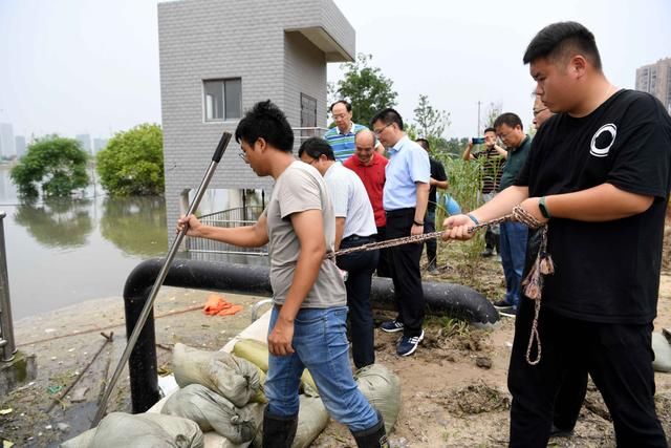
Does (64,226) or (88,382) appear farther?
(64,226)

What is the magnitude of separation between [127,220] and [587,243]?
69.1 feet

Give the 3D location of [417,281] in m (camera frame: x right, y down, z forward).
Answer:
(0.66, 0.46, 3.63)

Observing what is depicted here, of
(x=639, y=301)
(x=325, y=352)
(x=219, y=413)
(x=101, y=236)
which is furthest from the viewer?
(x=101, y=236)

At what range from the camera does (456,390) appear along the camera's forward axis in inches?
120

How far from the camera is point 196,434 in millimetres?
2217

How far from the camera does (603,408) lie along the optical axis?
2744 millimetres

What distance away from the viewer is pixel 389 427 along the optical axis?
8.72 feet

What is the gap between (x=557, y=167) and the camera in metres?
1.72

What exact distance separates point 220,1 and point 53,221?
47.7 ft

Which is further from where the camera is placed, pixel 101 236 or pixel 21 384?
pixel 101 236

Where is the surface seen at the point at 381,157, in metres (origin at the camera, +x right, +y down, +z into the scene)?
(0.41, -0.60, 4.11)

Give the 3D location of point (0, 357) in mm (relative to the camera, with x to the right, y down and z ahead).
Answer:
(-3085, 1226, 4191)

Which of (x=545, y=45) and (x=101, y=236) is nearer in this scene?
(x=545, y=45)

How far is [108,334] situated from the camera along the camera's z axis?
539 cm

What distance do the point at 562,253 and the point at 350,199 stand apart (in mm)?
1723

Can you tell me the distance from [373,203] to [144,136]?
2615cm

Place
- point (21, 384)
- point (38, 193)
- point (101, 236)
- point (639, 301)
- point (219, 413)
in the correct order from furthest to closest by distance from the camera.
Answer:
point (38, 193) → point (101, 236) → point (21, 384) → point (219, 413) → point (639, 301)

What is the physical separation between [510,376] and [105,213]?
23.8 metres

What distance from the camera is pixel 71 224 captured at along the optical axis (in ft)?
63.9

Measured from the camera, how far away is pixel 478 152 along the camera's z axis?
603cm

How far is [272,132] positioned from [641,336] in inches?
62.6

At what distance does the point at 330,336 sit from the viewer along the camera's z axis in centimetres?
192
